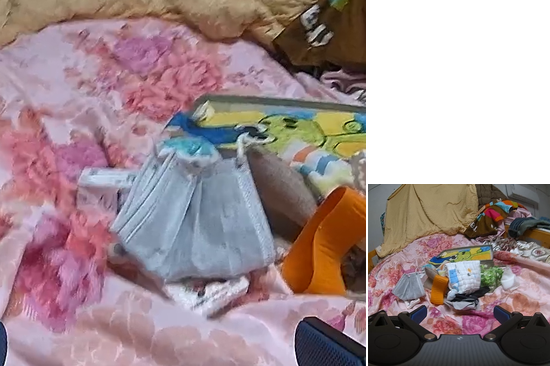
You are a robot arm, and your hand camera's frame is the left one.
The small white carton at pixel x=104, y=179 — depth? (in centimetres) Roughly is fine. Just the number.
43
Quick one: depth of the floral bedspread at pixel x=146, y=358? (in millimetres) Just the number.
233
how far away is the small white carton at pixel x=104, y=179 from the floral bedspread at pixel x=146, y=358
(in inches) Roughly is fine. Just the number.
9
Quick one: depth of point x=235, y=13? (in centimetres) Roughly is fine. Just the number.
95
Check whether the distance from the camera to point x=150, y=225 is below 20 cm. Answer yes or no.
no
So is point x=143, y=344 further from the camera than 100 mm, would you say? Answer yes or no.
yes
